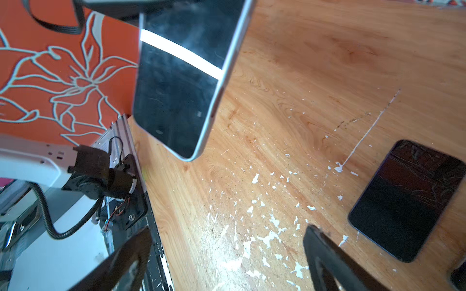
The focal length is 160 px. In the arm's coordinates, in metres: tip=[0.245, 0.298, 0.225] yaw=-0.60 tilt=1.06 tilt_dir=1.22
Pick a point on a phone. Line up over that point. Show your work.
Phone: at (191, 37)
Spot straight below the gripper: (279, 240)
Gap right in the picture ≈ 0.000 m
Gap up in the picture ≈ 0.101 m
Picture right, in the arm's axes = (cos(yaw), sin(yaw)) = (cos(-0.60), sin(-0.60)) = (0.825, -0.565)
Picture up, in the arm's axes = (-sin(yaw), cos(yaw)) = (0.565, 0.825)
Move = gap right * picture right + gap up * picture up = 0.000 * (0.825, -0.565) + 0.101 * (0.565, 0.825) = (0.057, 0.083) m
Target = tip + move = (0.245, 0.298) + (0.057, 0.083) = (0.302, 0.381) m
Distance to move = sqrt(0.057^2 + 0.083^2) = 0.101 m
Lined up to begin with (within 0.02 m)? 0.101 >= 0.02, so no
